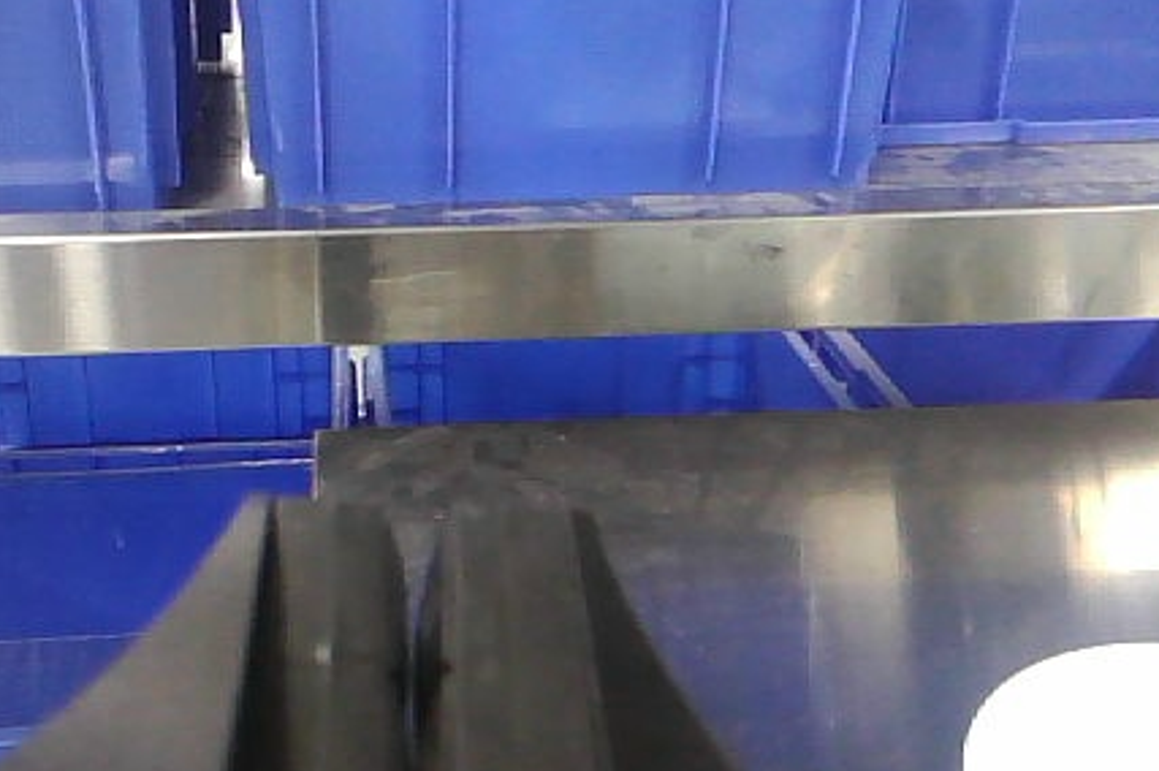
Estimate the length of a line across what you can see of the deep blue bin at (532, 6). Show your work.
Physical size ≈ 30.7 cm
Edges: (244, 10), (898, 3)
Size in the image = √((898 - 244)² + (10 - 3)²) = 654 px
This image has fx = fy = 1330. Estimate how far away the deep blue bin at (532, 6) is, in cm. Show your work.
Depth = focal length · physical size / size in the image = 1330 · 30.7 / 654 = 62.4 cm
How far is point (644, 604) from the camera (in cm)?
51.8
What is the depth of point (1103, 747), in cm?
42.9
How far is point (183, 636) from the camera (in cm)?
9.2
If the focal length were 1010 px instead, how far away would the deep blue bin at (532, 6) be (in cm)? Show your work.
Depth = focal length · physical size / size in the image = 1010 · 30.7 / 654 = 47.4 cm
